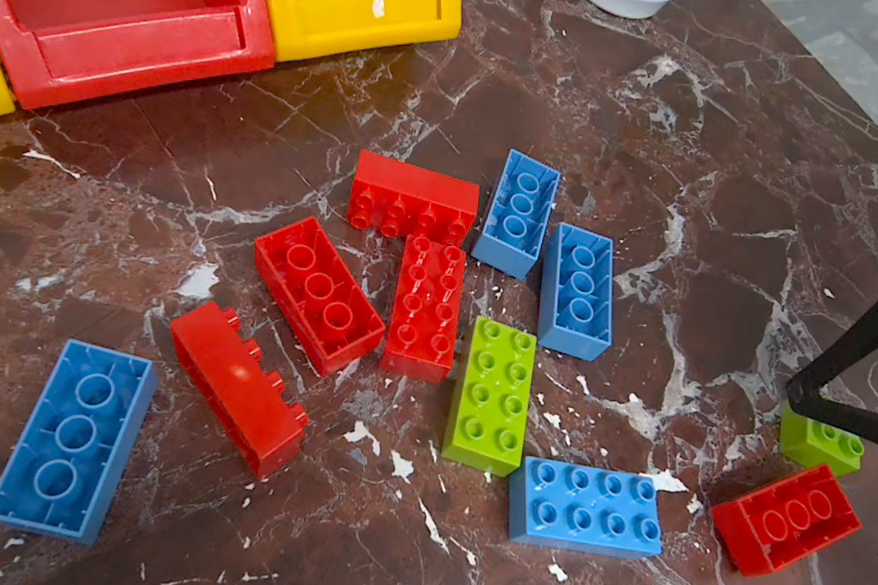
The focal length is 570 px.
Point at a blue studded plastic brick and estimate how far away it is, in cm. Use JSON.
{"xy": [57, 486], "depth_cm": 20.5}
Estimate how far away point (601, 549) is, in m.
0.251
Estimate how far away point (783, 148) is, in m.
0.437
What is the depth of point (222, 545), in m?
0.224
